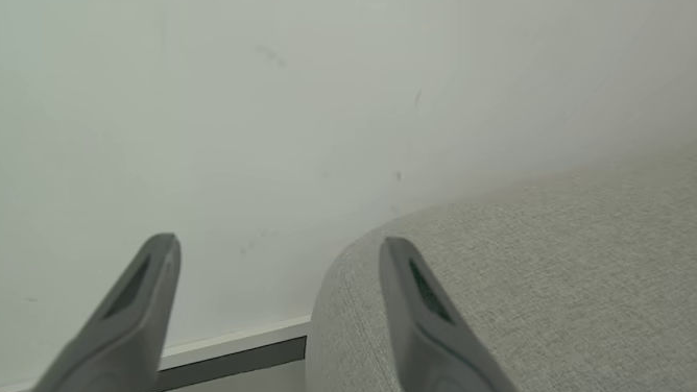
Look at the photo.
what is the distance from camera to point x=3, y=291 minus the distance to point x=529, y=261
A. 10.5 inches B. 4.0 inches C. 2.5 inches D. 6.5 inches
A
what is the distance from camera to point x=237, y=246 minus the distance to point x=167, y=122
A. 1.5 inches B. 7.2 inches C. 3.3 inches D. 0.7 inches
C
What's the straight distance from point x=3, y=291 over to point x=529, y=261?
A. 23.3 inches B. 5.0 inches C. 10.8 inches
A
